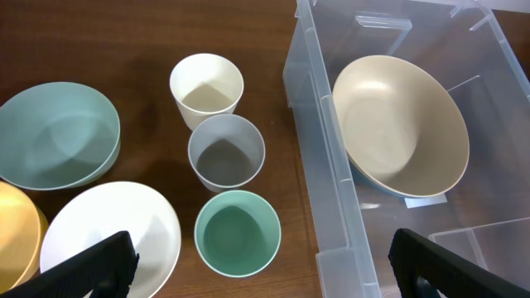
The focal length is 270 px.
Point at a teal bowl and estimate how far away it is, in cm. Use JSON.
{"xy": [57, 136], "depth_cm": 31.2}
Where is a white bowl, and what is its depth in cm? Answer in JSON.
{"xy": [112, 207], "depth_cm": 28.3}
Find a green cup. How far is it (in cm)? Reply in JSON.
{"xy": [238, 232], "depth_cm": 31.6}
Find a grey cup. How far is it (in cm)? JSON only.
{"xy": [227, 153], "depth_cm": 34.5}
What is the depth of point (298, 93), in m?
0.35
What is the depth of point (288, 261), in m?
0.32
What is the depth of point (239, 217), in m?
0.32
